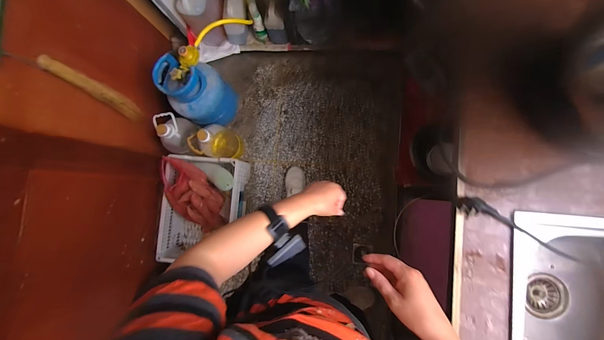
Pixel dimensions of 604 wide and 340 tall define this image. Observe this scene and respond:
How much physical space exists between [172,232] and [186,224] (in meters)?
0.080

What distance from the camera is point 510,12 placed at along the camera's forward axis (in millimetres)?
553

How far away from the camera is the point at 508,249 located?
0.492 metres

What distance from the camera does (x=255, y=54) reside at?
133.1 centimetres

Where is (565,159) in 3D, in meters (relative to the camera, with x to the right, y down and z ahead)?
(0.506, -0.020, 0.494)

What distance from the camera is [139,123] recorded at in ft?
3.427

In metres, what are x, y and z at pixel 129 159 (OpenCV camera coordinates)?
(-0.682, -0.040, 1.017)

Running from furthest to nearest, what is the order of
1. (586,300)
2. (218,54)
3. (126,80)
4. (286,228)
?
(218,54) → (126,80) → (586,300) → (286,228)

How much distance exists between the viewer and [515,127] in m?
0.515

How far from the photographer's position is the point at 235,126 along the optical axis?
1.351 m

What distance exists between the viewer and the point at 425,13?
960mm

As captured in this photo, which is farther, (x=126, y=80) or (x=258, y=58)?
(x=258, y=58)

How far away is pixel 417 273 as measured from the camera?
362 millimetres

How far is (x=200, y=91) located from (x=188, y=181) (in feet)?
1.232

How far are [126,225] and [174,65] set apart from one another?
2.160 feet

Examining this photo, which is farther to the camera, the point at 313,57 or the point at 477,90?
the point at 313,57

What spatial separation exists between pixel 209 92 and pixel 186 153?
31.9cm

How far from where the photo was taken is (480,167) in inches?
20.14

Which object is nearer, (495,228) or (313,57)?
(495,228)

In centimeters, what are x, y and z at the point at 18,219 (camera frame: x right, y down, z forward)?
(-72.9, 12.8, 66.1)

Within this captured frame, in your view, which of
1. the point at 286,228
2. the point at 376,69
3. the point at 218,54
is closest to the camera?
the point at 286,228

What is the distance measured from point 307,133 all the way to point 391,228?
0.609 m

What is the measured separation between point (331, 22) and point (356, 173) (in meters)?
0.717
